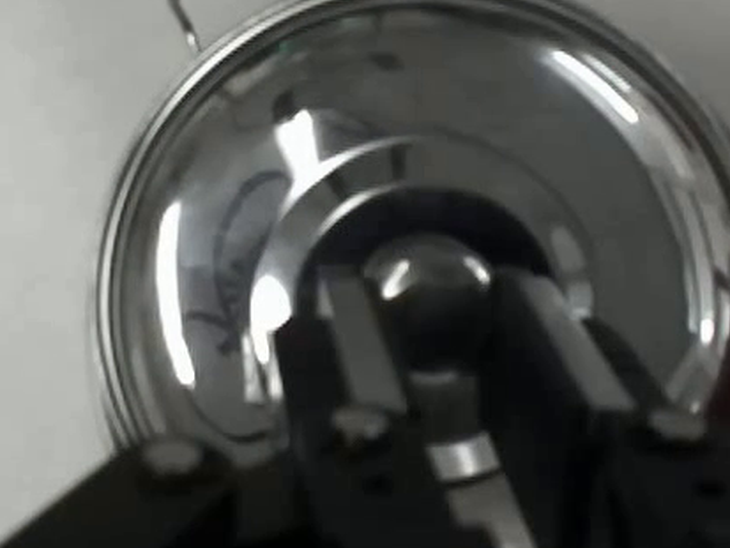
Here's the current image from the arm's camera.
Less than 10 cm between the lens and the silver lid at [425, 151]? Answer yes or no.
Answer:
No
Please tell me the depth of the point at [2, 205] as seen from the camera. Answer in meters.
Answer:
0.231
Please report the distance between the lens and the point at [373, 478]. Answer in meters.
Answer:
0.122
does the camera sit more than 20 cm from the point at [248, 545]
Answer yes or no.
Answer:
No
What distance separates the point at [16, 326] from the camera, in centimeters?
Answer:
23.0
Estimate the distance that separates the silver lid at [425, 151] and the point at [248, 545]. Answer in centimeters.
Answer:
8.7
